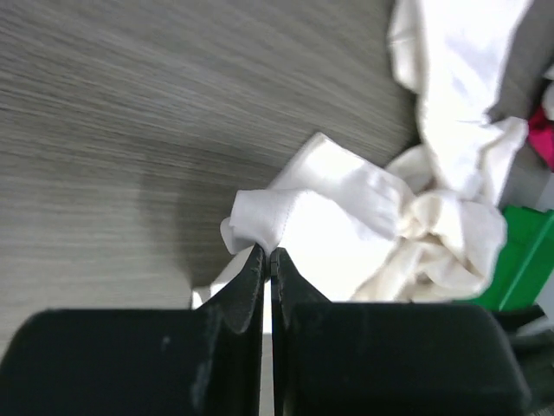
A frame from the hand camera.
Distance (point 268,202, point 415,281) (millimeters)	199
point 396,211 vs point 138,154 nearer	point 138,154
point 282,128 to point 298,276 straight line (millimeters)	129
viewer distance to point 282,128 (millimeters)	211
